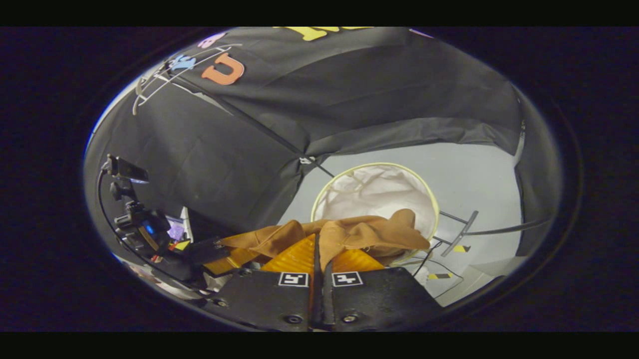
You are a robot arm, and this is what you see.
(1) Could you estimate how far the surface at <358, 272> is from the camera? Measure in centimeters.
Solution: 7.4 centimetres.
(2) For my depth test, please say which of the surface at <303, 269> and the surface at <258, 283> is the farther object.
Solution: The surface at <303, 269>.
(3) i need the depth for the surface at <294, 261>
Measure in centimeters.
Solution: 10.0 centimetres.
(4) Give me the depth of the surface at <343, 266>. Measure in centimeters.
Solution: 9.5 centimetres.
(5) Report the depth value at the surface at <362, 257>. Measure in centimeters.
Solution: 10.3 centimetres.
(6) Quick one: depth of the surface at <346, 265>? Measure in centimeters.
Solution: 9.6 centimetres.
